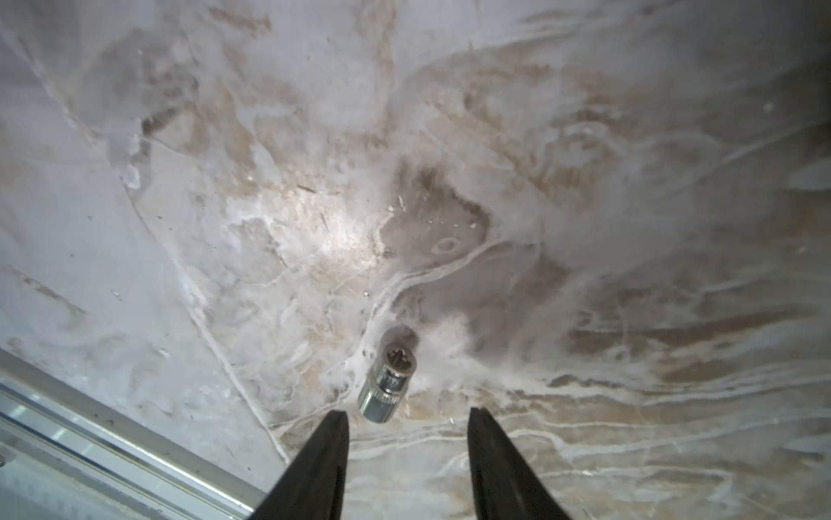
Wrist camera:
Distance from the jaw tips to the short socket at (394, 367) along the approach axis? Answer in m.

The short socket at (394, 367) is 0.015 m ahead.

